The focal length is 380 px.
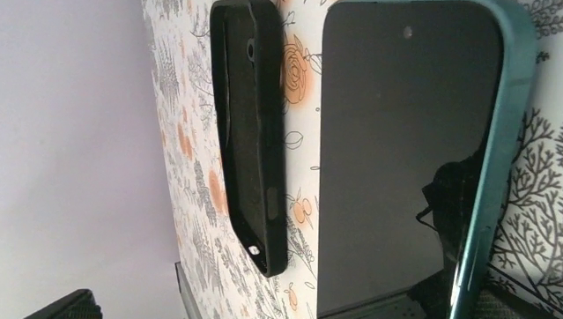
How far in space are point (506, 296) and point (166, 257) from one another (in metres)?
0.814

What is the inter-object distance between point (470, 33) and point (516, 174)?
32mm

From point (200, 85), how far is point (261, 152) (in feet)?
0.554

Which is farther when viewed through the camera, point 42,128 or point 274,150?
point 42,128

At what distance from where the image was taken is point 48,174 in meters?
0.662

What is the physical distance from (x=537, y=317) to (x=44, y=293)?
34.07 inches

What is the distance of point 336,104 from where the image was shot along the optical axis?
126 millimetres

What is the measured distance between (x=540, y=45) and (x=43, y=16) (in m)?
0.692

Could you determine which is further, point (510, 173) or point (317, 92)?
point (317, 92)

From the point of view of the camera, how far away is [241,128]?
0.764ft

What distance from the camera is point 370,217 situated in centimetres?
11.9

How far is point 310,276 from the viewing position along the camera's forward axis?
0.191 m

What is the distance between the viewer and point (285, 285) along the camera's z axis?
0.226m

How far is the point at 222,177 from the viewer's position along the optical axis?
322 mm

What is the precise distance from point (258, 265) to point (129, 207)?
23.17 inches

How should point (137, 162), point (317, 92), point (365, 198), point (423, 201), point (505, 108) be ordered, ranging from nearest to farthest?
point (505, 108)
point (423, 201)
point (365, 198)
point (317, 92)
point (137, 162)

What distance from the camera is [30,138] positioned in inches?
24.90

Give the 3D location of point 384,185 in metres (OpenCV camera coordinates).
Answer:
(0.030, 0.008, 0.110)

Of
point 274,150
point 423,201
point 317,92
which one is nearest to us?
point 423,201

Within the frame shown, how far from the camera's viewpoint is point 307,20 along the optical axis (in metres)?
0.150

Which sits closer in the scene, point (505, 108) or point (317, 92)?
point (505, 108)

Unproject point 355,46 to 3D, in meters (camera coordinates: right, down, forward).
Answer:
(0.021, -0.033, 0.111)

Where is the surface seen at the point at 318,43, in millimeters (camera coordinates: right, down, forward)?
(14, -44, 147)
